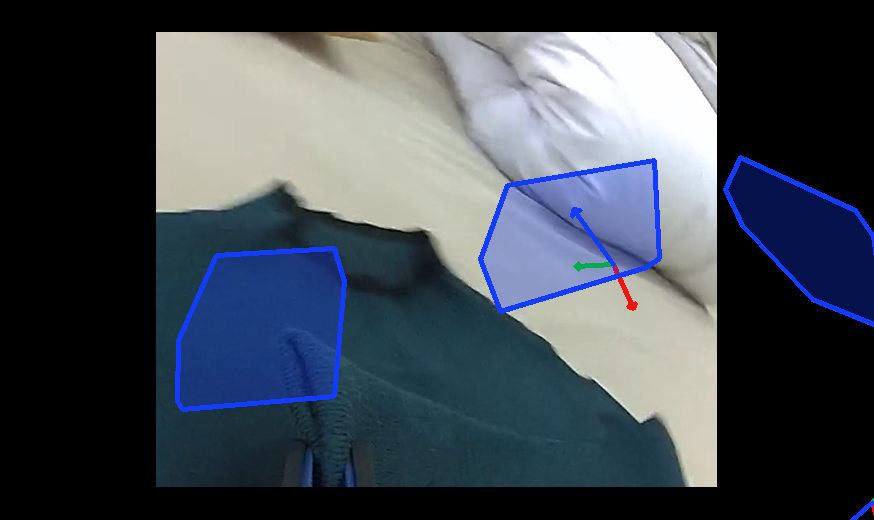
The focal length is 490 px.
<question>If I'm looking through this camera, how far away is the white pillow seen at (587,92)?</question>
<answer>Looks like 450 millimeters.</answer>
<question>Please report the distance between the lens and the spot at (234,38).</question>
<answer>Maybe 359 millimeters.</answer>
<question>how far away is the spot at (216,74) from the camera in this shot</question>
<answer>About 303 millimeters from the camera.</answer>
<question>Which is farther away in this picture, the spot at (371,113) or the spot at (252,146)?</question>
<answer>The spot at (371,113) is the farther one.</answer>
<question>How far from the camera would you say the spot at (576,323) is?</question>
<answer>Estimated at 402 millimeters.</answer>
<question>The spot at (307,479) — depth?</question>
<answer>It's 93 millimeters away.</answer>
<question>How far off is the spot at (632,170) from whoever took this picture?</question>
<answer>Approximately 476 millimeters.</answer>
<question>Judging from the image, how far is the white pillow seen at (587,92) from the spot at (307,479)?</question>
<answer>Straight line: 453 millimeters.</answer>
